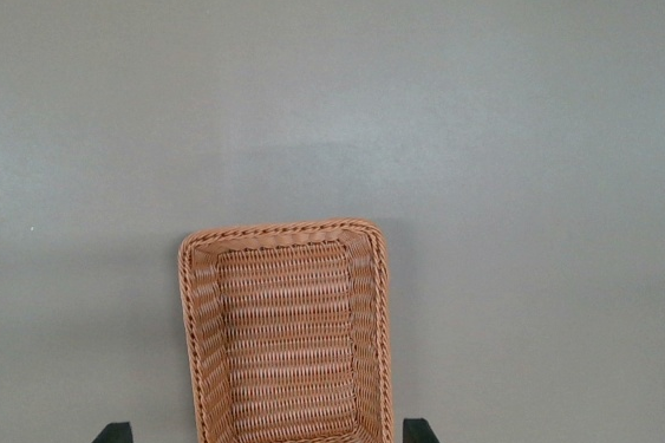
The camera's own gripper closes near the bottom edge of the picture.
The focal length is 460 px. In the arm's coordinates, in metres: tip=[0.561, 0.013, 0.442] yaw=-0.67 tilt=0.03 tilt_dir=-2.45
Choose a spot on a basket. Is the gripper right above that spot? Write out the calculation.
Basket: pixel (285, 300)
Spot straight below the gripper: (289, 259)
Offset right in the image ≈ -0.006 m
Offset up in the image ≈ -0.055 m
Image right, in the arm's axes = (cos(yaw), sin(yaw)) = (cos(-0.67), sin(-0.67)) = (0.784, -0.621)
Image up, in the arm's axes = (-sin(yaw), cos(yaw)) = (0.621, 0.784)
Move = offset right × image right + offset up × image up = -0.006 × (0.784, -0.621) + (-0.055) × (0.621, 0.784) = (-0.039, -0.039) m
Target = tip + move = (0.561, 0.013) + (-0.039, -0.039) = (0.522, -0.026) m
Distance to move = √((-0.039)² + (-0.039)²) = 0.055 m
Lined up (within 0.02 m)? 0.055 ≥ 0.02, so no
